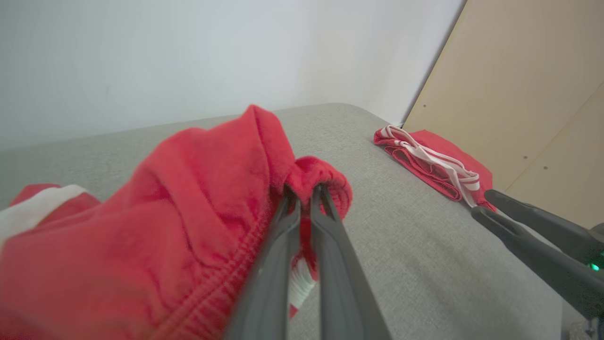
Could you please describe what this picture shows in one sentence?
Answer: A gripper in the foreground holds up red fabric over a grey surface, while a folded red and white fabric item lies farther back near the tip of another dark gripper on the right.
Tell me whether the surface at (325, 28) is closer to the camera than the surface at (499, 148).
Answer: yes
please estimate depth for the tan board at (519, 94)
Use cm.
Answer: 70.4
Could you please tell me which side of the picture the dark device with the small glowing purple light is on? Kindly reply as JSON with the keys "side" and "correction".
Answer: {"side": "right", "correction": "The small glowing light on the dark device is green, not purple."}
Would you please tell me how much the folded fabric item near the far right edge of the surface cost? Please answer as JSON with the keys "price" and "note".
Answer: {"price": null, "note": "I'm sorry, but the price of the folded fabric item can't be determined from this photo."}
